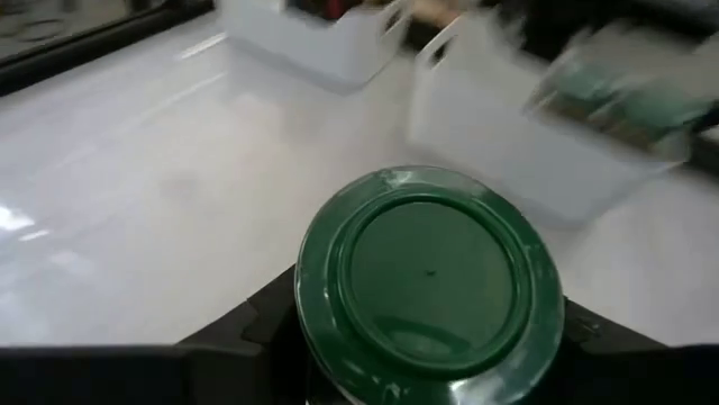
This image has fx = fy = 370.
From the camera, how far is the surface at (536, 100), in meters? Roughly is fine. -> roughly 0.26 meters
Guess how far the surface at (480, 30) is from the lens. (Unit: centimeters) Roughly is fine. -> roughly 38 centimeters
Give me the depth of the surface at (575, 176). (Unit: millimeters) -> roughly 267 millimeters
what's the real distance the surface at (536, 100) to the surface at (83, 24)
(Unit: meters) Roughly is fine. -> roughly 0.43 meters
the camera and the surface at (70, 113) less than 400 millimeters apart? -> yes
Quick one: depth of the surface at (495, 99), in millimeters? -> roughly 263 millimeters
